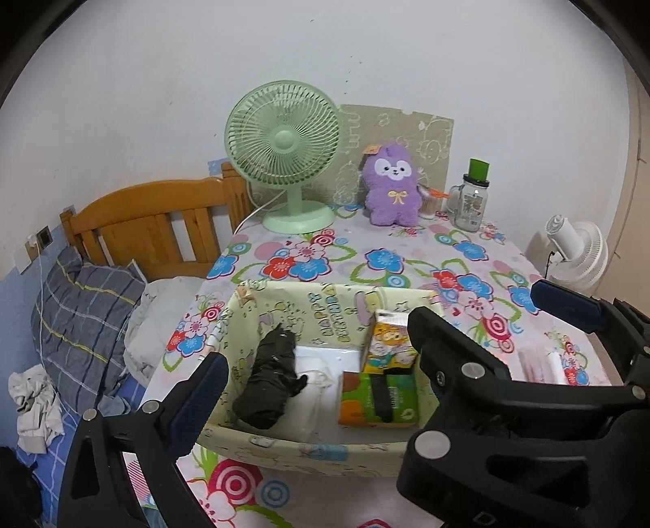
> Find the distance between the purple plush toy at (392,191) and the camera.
0.532 meters
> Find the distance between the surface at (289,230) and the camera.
0.537 meters
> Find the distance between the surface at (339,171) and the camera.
0.626 meters
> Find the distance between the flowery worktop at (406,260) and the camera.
0.449 meters
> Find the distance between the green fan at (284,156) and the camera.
0.397 meters
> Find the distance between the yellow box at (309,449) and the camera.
0.117 meters
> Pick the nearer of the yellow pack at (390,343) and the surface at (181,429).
the surface at (181,429)
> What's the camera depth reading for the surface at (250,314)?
0.243 meters
